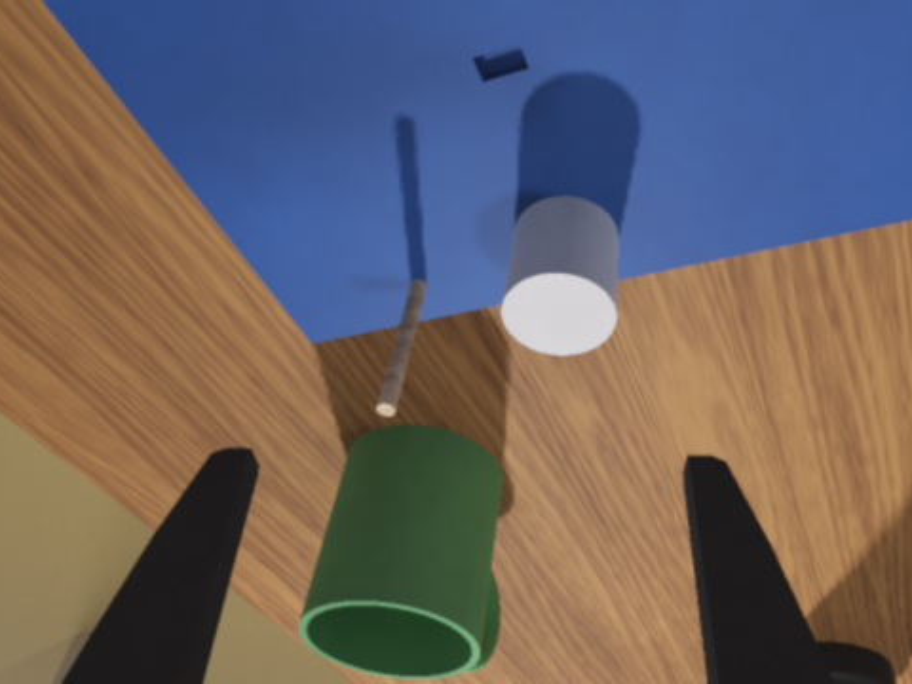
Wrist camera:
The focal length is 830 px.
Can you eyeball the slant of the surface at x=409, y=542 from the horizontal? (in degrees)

90

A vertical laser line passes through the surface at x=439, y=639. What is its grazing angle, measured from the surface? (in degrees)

0

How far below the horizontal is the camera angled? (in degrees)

42

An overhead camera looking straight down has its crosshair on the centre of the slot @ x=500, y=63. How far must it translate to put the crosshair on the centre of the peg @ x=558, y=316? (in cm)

5.7

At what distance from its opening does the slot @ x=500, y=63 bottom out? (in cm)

0.4

